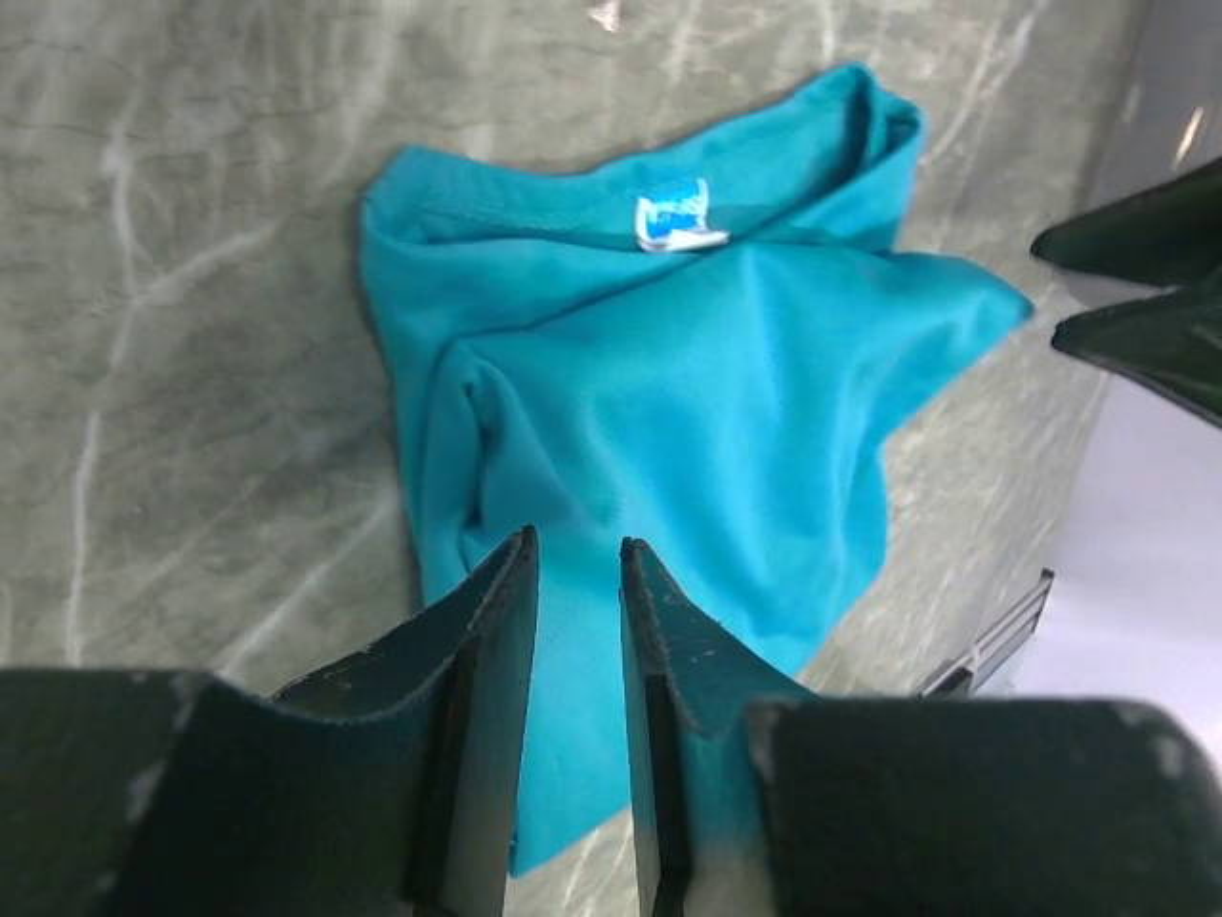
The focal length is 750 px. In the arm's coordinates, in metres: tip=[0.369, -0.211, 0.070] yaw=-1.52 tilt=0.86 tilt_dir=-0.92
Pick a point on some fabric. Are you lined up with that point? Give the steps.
Fabric: at (600, 390)
Where the gripper would land if it went straight down: (487, 496)
Error right in the picture: about 0.027 m
Error up in the picture: about 0.021 m
Picture right, in the arm's axes = (cos(yaw), sin(yaw)) = (cos(-1.52), sin(-1.52)) = (0.051, -0.999)
Picture up, in the arm's axes = (-sin(yaw), cos(yaw)) = (0.999, 0.051)
Move = error right * picture right + error up * picture up = 0.027 * (0.051, -0.999) + 0.021 * (0.999, 0.051) = (0.022, -0.026) m
Target = tip + move = (0.369, -0.211) + (0.022, -0.026) = (0.391, -0.237) m
Distance to move = sqrt(0.022^2 + (-0.026)^2) = 0.034 m
Lined up (within 0.02 m)? 0.034 >= 0.02, so no
